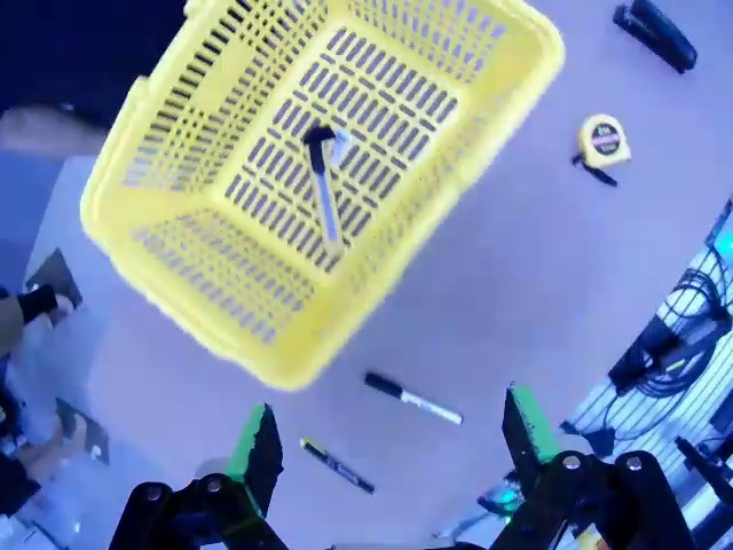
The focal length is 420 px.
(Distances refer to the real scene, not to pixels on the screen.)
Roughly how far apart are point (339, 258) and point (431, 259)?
0.105m

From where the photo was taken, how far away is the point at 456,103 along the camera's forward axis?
421 millimetres

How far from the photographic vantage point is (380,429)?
0.524 metres

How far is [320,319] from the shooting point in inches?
15.13

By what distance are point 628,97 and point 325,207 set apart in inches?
15.41

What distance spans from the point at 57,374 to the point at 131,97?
209.2 centimetres

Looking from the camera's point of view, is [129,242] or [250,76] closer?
[129,242]

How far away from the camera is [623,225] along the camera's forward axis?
1.413 ft

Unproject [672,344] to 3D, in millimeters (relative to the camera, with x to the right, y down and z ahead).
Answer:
(525, 112, 563)

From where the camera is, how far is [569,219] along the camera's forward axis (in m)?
0.439

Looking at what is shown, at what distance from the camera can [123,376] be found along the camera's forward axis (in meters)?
0.567

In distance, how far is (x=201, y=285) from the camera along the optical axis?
0.343 metres

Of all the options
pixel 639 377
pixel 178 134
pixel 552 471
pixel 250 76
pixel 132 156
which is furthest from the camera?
pixel 639 377

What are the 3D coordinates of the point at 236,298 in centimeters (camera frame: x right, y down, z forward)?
(-11.5, 1.8, 36.2)

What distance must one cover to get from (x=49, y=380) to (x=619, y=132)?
97.54 inches

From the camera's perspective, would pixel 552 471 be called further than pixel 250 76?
No

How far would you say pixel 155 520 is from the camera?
3.10 inches

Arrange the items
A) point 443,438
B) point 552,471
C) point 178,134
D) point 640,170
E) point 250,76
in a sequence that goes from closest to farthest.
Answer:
point 552,471, point 178,134, point 250,76, point 640,170, point 443,438

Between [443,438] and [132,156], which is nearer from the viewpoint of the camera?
[132,156]

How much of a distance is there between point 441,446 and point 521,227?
0.302m

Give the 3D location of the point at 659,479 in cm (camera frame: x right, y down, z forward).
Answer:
(7.1, 4.9, 7.3)

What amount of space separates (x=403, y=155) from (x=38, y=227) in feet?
6.391

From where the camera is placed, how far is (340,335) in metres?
0.298
